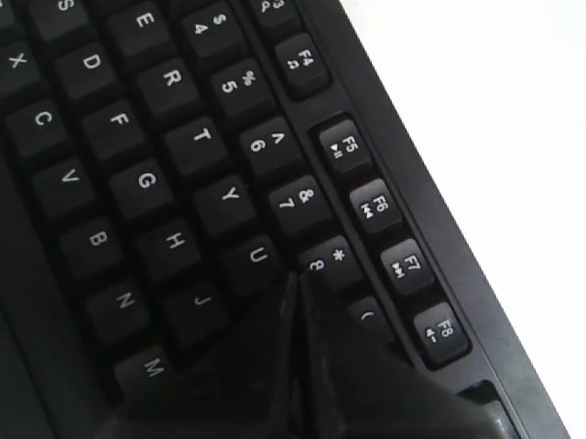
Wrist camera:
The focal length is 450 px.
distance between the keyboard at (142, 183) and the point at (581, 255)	14.8 cm
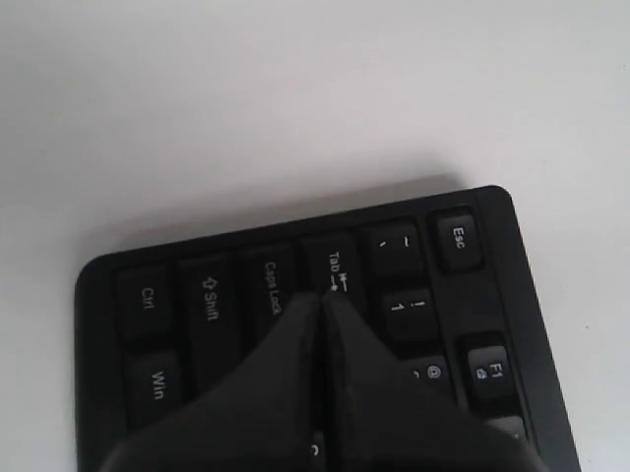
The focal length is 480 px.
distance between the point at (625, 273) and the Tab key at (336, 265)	10.4 cm
